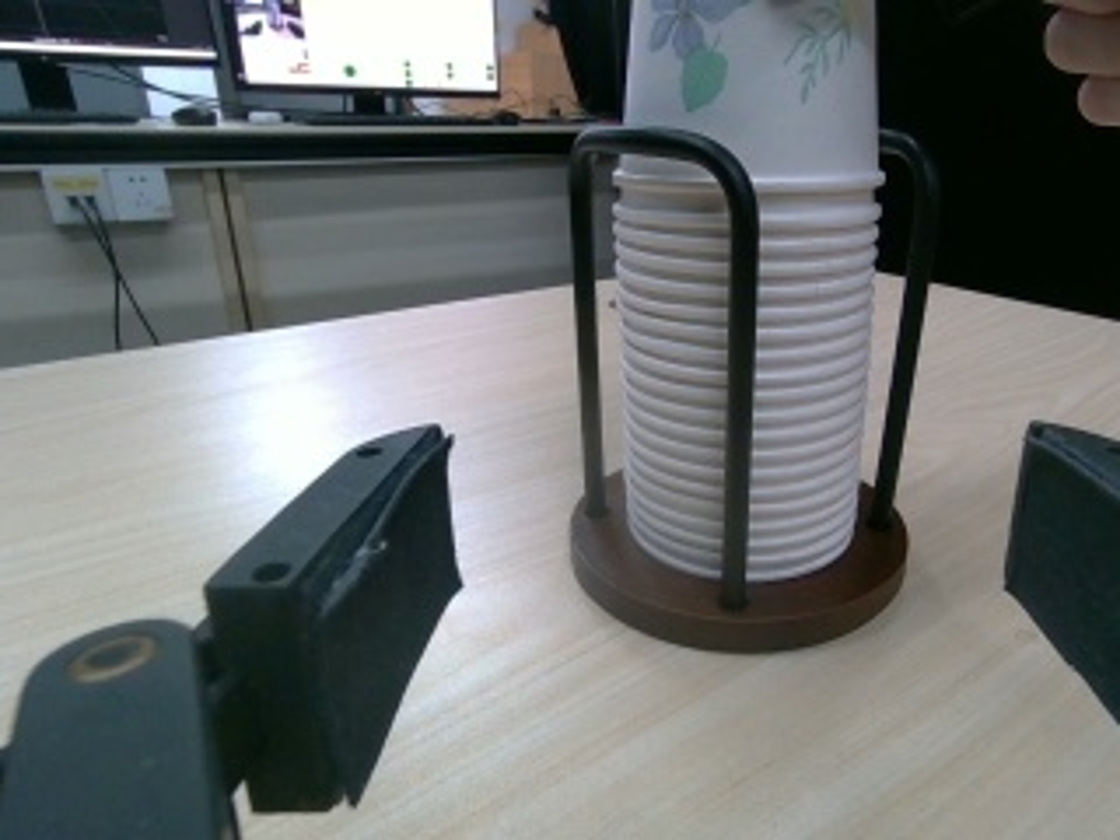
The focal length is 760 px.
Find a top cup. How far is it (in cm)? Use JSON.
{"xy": [747, 68], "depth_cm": 16.9}
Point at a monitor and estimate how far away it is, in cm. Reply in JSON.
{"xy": [376, 50], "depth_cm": 165.6}
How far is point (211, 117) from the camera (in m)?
1.387
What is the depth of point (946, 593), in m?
0.231
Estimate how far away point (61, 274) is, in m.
1.226
